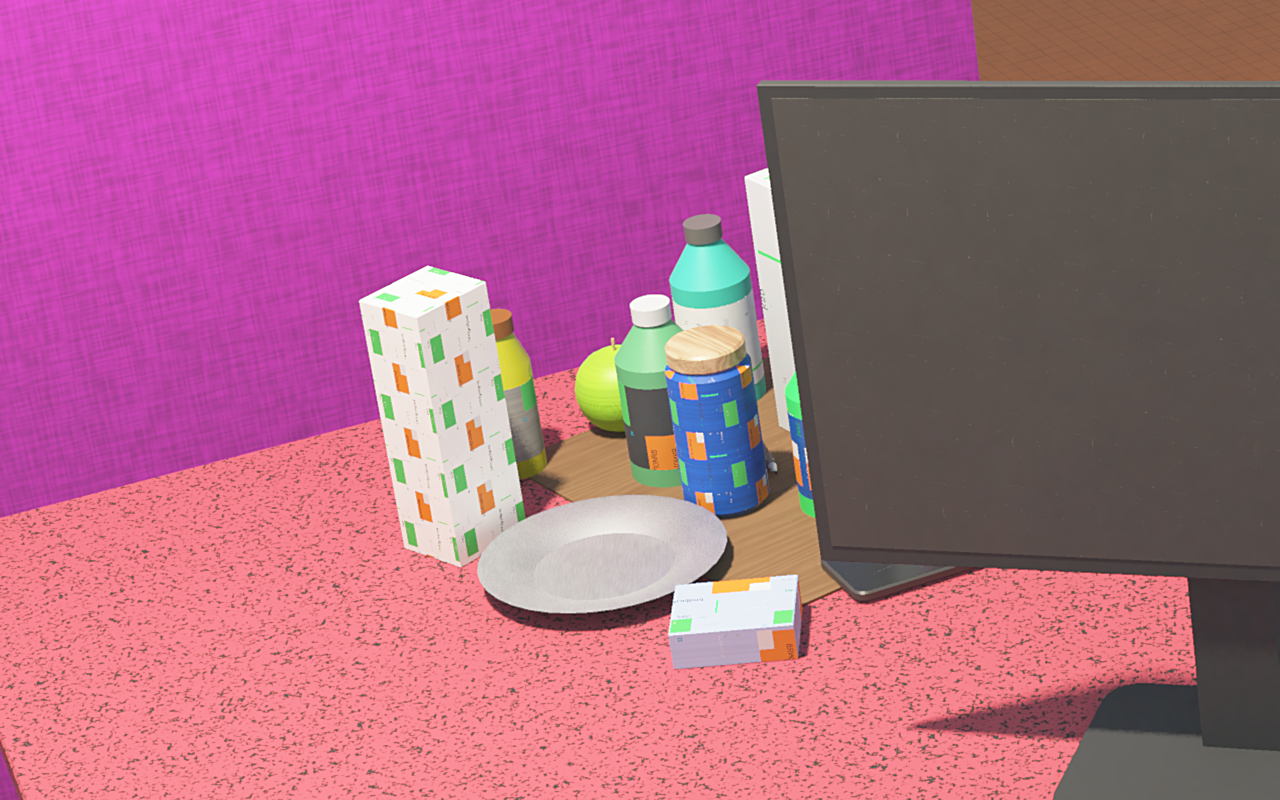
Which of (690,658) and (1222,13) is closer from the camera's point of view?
(690,658)

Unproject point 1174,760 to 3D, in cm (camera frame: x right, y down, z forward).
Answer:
(34.6, 23.3, 264.8)

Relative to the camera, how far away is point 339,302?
3.491 m

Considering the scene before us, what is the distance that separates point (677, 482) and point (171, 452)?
22.04 inches

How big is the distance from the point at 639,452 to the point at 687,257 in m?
0.176

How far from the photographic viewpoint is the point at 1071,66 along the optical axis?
5.921 meters

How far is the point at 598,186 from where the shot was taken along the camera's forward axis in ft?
11.568

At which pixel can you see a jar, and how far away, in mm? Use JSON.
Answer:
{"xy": [716, 420], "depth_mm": 3034}

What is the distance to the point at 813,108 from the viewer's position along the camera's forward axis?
2543 mm

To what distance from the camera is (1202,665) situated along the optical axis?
8.635ft

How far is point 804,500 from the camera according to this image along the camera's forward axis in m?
3.057

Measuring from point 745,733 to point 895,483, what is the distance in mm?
239

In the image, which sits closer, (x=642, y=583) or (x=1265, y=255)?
(x=1265, y=255)

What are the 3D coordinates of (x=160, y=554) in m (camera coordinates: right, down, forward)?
(-0.370, 0.119, 3.159)

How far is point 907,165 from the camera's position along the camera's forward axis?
2.537 meters

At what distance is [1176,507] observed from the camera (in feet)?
8.451

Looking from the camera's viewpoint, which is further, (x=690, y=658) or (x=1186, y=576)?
(x=690, y=658)

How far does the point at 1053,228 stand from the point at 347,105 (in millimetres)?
1046
